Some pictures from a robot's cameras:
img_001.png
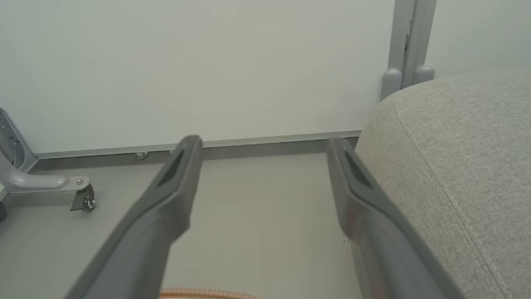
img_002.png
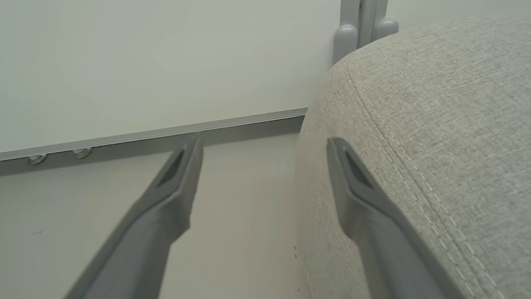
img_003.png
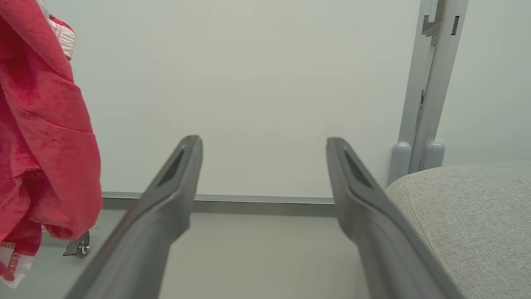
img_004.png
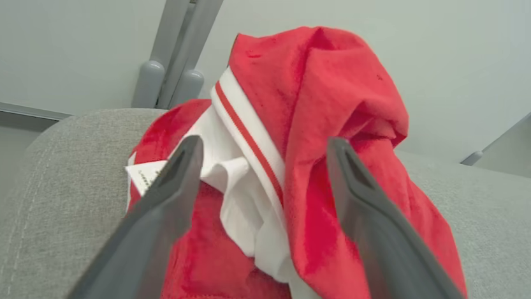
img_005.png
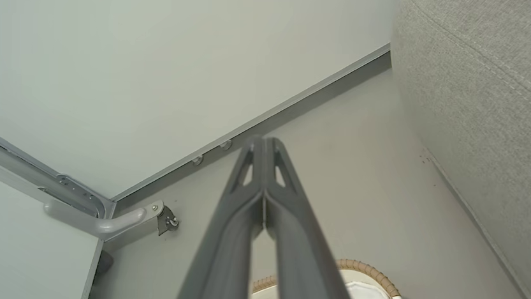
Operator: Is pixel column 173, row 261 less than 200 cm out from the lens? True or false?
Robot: true
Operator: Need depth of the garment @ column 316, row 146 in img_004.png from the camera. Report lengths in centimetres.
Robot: The depth is 13.5 cm.
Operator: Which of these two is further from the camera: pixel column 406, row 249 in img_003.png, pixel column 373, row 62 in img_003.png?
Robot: Pixel column 373, row 62 in img_003.png is further away.
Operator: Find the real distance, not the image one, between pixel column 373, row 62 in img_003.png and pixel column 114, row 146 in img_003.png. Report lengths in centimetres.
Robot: The distance is about 62.3 cm.
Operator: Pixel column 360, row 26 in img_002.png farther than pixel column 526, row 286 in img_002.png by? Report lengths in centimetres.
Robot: Around 41.6 cm, I think.
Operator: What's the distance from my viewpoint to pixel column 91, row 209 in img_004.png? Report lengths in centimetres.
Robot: Looks like 18.7 cm.
